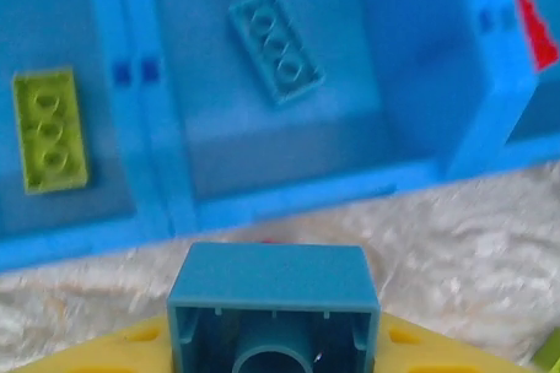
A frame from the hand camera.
What's the span of the lime brick located at column 50, row 129 along its longest direction, in centimeters?
=> 6.5
How far off is the light-blue brick located at column 274, row 295 from the lime brick located at column 50, row 129, in centimeters?
=> 22.5
Set the gripper width for the lime brick located at column 50, row 129: how wide is it, in centimeters?
=> 3.3
Distance from camera: which is greater, the light-blue brick located at column 274, row 295 or the lime brick located at column 50, row 129?
=> lime brick
